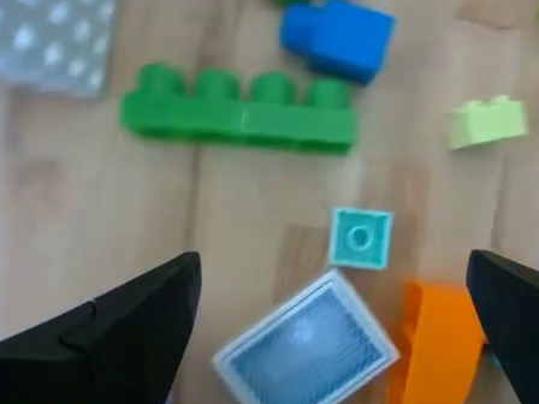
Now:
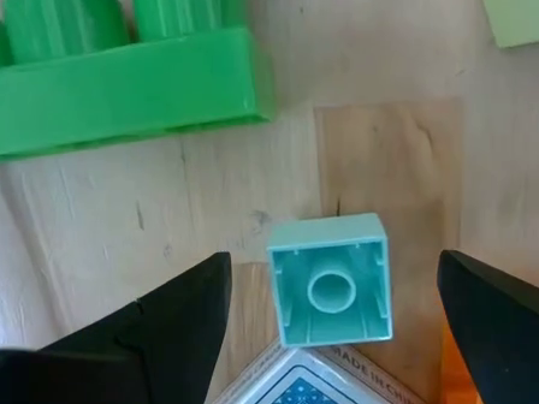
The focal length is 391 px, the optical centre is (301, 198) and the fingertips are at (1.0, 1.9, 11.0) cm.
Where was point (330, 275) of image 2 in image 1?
[359, 231]
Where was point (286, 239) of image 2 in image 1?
[344, 208]
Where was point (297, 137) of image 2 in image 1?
[355, 167]
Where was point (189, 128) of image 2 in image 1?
[311, 148]
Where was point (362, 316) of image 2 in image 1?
[370, 257]
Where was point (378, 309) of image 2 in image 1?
[379, 254]
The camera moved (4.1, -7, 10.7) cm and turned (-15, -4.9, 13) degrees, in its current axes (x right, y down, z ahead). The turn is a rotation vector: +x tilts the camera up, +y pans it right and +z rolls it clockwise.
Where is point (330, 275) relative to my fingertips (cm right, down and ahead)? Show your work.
Match in image 1: (359, 231)
Lens distortion: small
Without the rotation = (359, 231) rotated by (15, 4.9, -13) degrees = (389, 110)
Parallax in y = 110 - 275 = -165 px
Pixels from centre = 110 - 198 = -88 px
Depth = (focal length * move down - pixels from centre * move ahead) / parallax = (391 * (-7) - (-88) * 10.7) / (-165) = (-2737 - (-941.6)) / (-165) = -1795.4 / (-165) = 10.9 cm
Right of the camera = (x - centre x) * depth / focal length = (330 - 301) * 10.9 / 391 = 0.8 cm
Down from the camera = (y - centre y) * depth / focal length = (275 - 198) * 10.9 / 391 = 2.1 cm
From the fingertips = (right, down, depth) - fingertips = (0.8, 2.1, 10.9) - (1.0, 1.9, 11.0) = (-0.2, 0.2, -0.1) cm
If I closed now, would that point be between the fingertips? yes
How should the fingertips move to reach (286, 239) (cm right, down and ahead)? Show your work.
Match in image 1: (344, 208)
Lens distortion: small
Without the rotation = (344, 208) rotated by (15, 4.9, -13) degrees = (369, 90)
Parallax in y = 90 - 239 = -149 px
Pixels from centre = 90 - 198 = -108 px
Depth = (focal length * move down - pixels from centre * move ahead) / parallax = (391 * (-7) - (-108) * 10.7) / (-149) = (-2737 - (-1155.6)) / (-149) = -1581.4 / (-149) = 10.6 cm
Right of the camera = (x - centre x) * depth / focal length = (286 - 301) * 10.6 / 391 = -0.4 cm
Down from the camera = (y - centre y) * depth / focal length = (239 - 198) * 10.6 / 391 = 1.1 cm
From the fingertips = (right, down, depth) - fingertips = (-0.4, 1.1, 10.6) - (1.0, 1.9, 11.0) = (-1.4, -0.8, -0.4) cm
If I closed now, would that point be between the fingertips? yes
